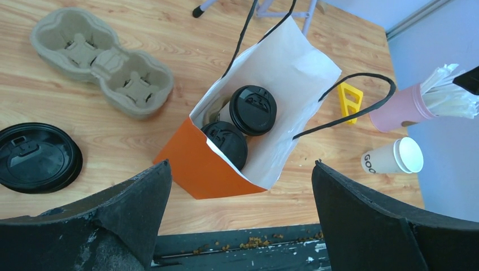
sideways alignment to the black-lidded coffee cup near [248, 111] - 0.009 m right
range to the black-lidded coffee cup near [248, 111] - 0.406 m
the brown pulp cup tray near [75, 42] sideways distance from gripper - 0.292 m left
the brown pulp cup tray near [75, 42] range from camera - 0.419 m
